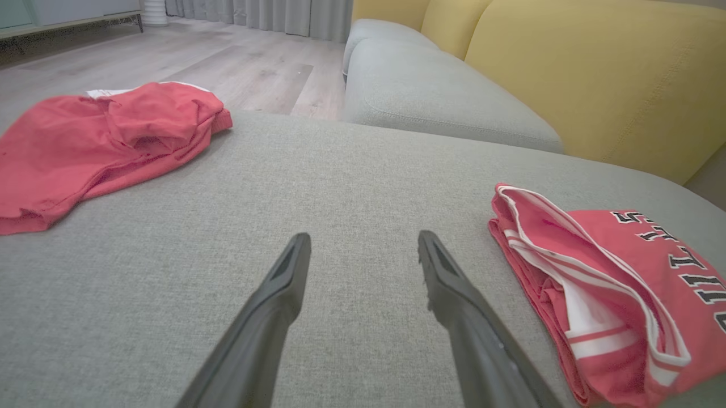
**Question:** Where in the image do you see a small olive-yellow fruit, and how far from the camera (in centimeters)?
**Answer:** I can't see the small olive-yellow fruit here.

**Question:** Point to any garment, then give the depth in centimeters.
**Answer:** (x=595, y=284), 18.1 centimeters

**Question:** Depth of the yellow backrest at (x=595, y=73) from the viewer?
**Answer:** About 68.8 centimeters.

